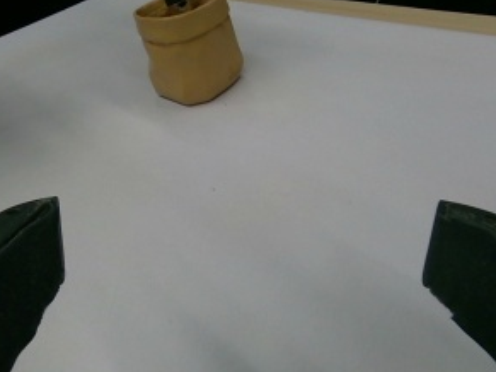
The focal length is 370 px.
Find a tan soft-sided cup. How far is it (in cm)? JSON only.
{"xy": [190, 48], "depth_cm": 28.9}
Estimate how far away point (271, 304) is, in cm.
17.7
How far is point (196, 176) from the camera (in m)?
0.26
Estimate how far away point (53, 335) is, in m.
0.19
